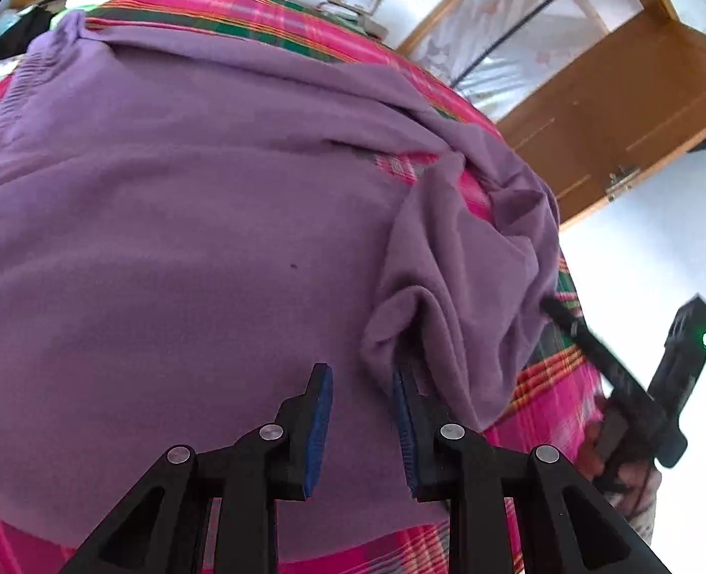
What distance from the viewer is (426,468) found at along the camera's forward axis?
0.224 feet

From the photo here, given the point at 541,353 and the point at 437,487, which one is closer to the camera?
the point at 437,487

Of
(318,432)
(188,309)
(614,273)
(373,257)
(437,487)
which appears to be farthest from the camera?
(614,273)

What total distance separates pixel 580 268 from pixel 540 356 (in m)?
1.249

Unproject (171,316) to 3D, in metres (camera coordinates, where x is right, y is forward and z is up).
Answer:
(-0.069, 0.103, -0.011)

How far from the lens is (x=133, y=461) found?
0.076m

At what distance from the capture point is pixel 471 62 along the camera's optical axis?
1326 millimetres

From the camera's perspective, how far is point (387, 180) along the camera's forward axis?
219mm

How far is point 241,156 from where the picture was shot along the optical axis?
149mm

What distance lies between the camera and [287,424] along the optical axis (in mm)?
84

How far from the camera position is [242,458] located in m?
0.067

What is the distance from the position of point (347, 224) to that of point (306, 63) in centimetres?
14.9

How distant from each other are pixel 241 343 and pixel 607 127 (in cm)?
150.1

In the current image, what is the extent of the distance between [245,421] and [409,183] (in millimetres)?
216

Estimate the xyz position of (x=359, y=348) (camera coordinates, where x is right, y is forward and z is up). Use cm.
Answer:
(0.3, 14.6, -2.9)

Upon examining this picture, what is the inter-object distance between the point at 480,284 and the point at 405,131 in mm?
165

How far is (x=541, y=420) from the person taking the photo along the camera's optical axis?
0.728ft

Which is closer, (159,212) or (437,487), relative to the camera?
(437,487)

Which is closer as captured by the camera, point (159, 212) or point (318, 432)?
point (318, 432)

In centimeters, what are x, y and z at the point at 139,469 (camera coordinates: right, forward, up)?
(-7.6, 7.6, -6.3)

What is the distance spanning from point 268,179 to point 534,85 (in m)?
2.032

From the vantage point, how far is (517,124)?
1.443 meters

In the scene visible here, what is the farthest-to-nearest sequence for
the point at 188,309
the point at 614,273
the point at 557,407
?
the point at 614,273
the point at 557,407
the point at 188,309
